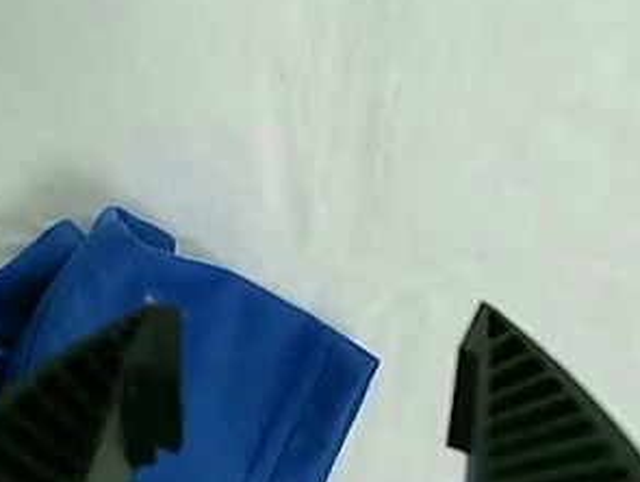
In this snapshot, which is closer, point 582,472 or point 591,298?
point 582,472

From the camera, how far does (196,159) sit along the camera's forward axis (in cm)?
26.6

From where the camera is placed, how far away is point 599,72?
260 millimetres

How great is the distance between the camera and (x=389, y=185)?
26.5 cm

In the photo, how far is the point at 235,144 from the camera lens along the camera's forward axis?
0.266 metres

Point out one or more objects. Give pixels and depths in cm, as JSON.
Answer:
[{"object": "blue shirt", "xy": [209, 480], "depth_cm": 26.0}]

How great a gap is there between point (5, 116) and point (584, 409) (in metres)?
0.204

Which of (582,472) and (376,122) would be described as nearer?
(582,472)

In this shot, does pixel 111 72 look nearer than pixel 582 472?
No

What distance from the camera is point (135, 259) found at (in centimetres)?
24.3

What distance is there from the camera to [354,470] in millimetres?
275

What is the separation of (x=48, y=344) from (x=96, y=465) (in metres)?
0.139

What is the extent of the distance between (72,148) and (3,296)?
0.149 ft

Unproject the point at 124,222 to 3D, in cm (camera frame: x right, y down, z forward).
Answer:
(-5.2, -0.5, 25.6)

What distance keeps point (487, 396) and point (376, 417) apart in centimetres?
16.4

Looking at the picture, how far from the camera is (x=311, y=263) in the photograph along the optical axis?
0.269 metres

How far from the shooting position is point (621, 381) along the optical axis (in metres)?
0.270

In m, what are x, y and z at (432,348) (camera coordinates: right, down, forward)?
(0.030, 0.029, 0.270)
